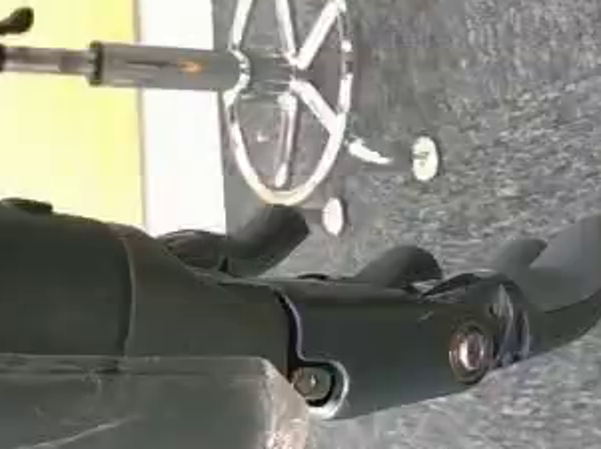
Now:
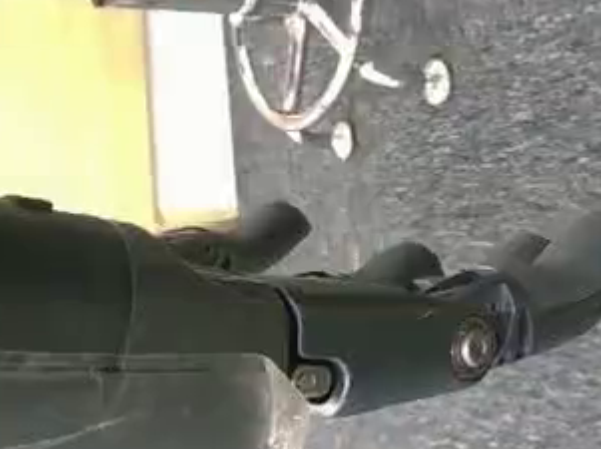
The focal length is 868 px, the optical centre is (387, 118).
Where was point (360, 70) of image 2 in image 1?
[350, 147]
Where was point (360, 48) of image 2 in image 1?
[349, 126]
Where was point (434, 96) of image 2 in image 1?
[422, 173]
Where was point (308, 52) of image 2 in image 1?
[299, 130]
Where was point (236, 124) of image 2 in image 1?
[229, 200]
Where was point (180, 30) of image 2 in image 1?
[175, 107]
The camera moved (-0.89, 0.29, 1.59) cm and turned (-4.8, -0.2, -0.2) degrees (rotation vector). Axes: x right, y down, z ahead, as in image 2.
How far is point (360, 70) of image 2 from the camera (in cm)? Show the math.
Same point in image 1: (350, 147)
Lens distortion: small
Without the rotation = (350, 147) rotated by (4.8, 0.2, 0.2) degrees = (353, 74)
Parallax in x = 353 - 360 = -7 px, too small to triangulate
Estimated depth ≈ 101.2 cm
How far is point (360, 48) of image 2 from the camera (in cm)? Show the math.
Same point in image 1: (349, 126)
Lens distortion: small
Without the rotation = (349, 126) rotated by (4.8, 0.2, 0.2) degrees = (352, 53)
Parallax in x = 352 - 360 = -8 px, too small to triangulate
Estimated depth ≈ 101.5 cm
